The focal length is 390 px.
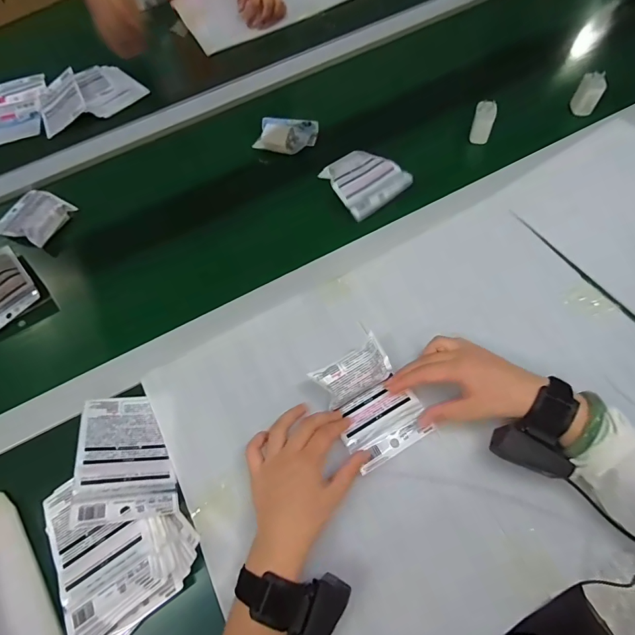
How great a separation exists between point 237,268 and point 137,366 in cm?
20.8

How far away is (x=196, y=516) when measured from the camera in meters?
0.41

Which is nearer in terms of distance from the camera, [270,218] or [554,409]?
[554,409]

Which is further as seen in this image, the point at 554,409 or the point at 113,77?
the point at 113,77

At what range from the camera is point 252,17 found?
800 mm

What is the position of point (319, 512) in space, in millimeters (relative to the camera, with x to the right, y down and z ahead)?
(2, 185, 368)

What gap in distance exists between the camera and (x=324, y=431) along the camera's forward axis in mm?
406

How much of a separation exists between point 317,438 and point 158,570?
0.622 feet

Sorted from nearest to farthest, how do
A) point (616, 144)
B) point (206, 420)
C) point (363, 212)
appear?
point (206, 420), point (363, 212), point (616, 144)

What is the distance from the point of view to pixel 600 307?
0.46m

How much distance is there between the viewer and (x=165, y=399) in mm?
456

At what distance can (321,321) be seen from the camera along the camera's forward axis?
0.50 meters

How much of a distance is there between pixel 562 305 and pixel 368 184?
308 mm

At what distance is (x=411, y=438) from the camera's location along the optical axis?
1.402 ft

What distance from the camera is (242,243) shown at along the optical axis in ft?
1.96

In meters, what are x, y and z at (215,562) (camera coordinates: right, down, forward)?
(-0.102, 0.246, 0.389)

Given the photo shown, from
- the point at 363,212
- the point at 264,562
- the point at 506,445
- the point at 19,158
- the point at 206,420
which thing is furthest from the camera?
the point at 19,158

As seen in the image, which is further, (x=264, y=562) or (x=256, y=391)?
(x=256, y=391)

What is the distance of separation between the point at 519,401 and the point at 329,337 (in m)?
0.22

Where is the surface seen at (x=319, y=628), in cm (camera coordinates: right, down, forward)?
(0.2, 27.1, 33.7)

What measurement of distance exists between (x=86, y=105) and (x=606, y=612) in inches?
52.69

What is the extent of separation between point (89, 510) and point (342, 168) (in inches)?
21.35

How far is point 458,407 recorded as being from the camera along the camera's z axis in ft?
1.30
